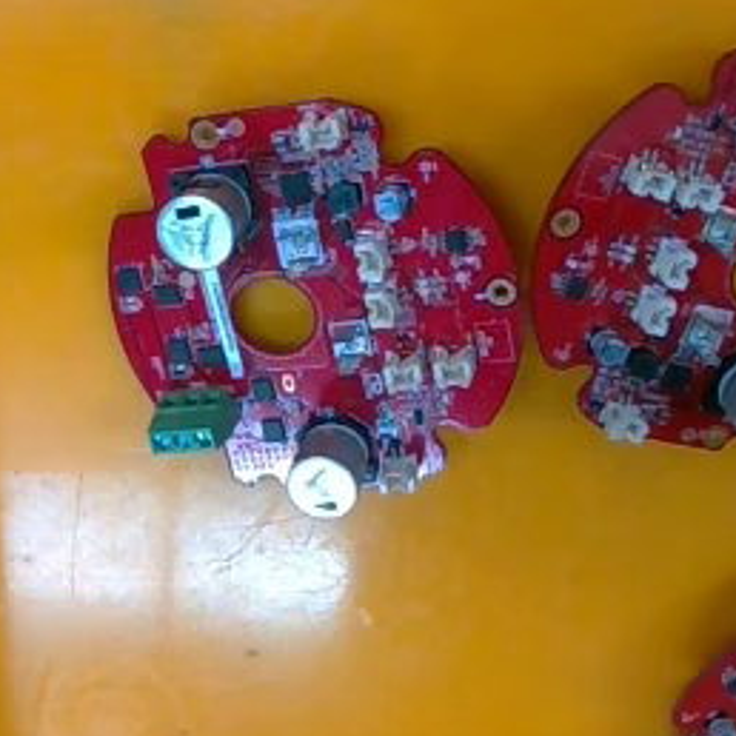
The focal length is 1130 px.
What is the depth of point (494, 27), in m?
0.230
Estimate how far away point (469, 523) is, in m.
0.277
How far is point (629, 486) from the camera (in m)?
0.273
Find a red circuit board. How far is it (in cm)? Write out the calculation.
Position in the image: (440, 272)
Opposite edges: (112, 295), (517, 295)
Apparent size = 517 - 112 = 405 px
Physical size ≈ 9.0 cm
Distance from the camera = focal length × physical size / apparent size = 1130 × 9.0 / 405 = 25.1 cm
